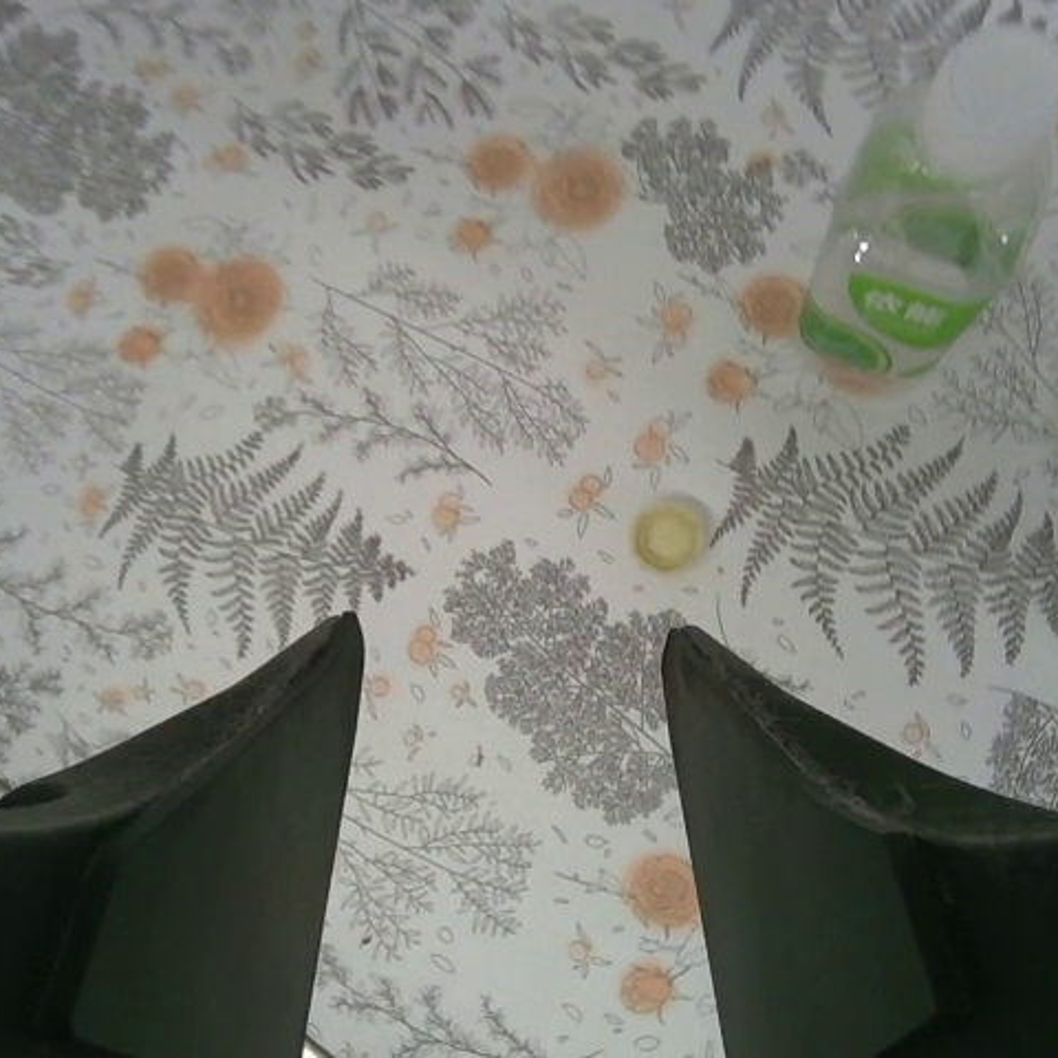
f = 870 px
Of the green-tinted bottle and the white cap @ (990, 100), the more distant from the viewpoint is the green-tinted bottle.
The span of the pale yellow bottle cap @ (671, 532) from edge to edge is 3 cm.
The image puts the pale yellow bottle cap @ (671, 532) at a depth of 37 cm.
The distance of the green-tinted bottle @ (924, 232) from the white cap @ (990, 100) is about 4 cm.
